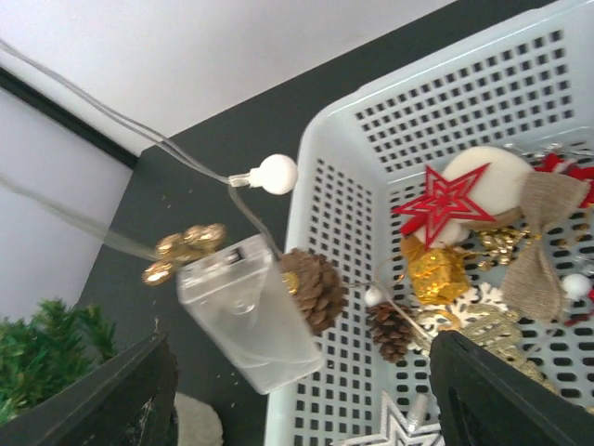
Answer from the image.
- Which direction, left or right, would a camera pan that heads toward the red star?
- Right
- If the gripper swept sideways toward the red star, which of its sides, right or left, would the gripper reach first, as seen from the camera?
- Left
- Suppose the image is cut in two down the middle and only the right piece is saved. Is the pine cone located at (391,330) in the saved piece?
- Yes
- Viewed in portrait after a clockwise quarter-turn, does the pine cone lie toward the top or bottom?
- Bottom
